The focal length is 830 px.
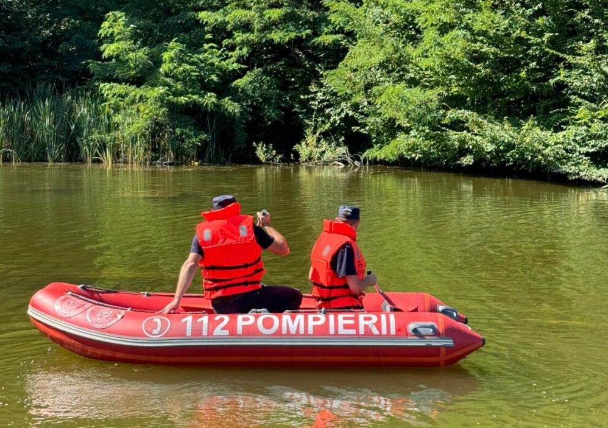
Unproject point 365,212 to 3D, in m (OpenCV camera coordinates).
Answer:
(1.10, -0.02, 14.82)

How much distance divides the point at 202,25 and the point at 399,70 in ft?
26.5

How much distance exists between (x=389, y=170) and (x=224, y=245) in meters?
18.6

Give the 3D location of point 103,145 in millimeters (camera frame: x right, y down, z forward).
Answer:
(-6159, -2100, 25667)

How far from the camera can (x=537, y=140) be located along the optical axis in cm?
1973

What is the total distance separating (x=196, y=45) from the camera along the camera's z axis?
28.3 meters

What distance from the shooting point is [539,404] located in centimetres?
572

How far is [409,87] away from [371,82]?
176 cm

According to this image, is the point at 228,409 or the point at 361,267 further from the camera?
the point at 361,267

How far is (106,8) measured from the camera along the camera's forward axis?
3137 centimetres

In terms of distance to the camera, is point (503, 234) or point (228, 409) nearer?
point (228, 409)

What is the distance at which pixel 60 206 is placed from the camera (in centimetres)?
1535

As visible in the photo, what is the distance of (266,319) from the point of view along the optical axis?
652 centimetres

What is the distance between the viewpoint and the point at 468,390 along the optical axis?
238 inches

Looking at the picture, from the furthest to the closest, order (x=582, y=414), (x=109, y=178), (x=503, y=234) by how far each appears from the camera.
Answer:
(x=109, y=178), (x=503, y=234), (x=582, y=414)

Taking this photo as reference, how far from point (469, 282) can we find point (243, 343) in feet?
12.1

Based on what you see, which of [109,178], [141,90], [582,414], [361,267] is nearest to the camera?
[582,414]

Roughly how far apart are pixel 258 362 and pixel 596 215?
965 centimetres

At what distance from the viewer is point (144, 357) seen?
6.57 meters

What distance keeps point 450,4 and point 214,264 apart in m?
17.7

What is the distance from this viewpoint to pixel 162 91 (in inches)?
993

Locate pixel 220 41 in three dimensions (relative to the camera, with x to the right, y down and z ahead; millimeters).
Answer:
(-2905, -6045, 29120)
